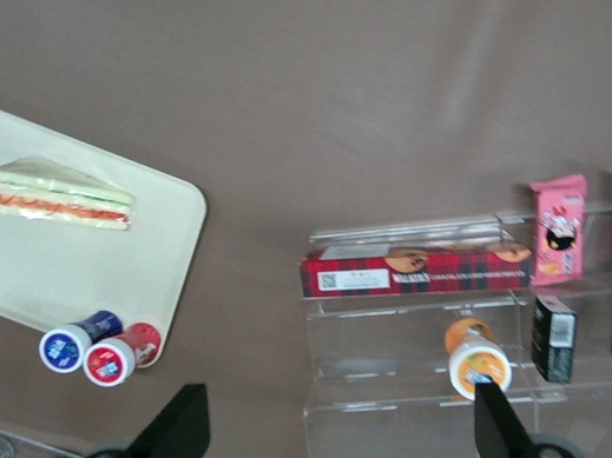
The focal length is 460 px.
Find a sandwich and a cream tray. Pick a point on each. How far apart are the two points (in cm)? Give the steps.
Sandwich: pixel (60, 196), depth: about 53.3 cm
Cream tray: pixel (40, 272), depth: about 61.5 cm
Difference in the image plane: about 13.0 cm
Depth difference = 61.5 - 53.3 = 8.2 cm
Straight-line distance = sqrt(difference in the image plane^2 + depth difference^2) = sqrt(13.0^2 + 8.2^2) = 15.4 cm
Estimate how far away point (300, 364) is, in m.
0.607
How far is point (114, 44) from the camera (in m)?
0.572
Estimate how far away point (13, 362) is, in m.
0.635
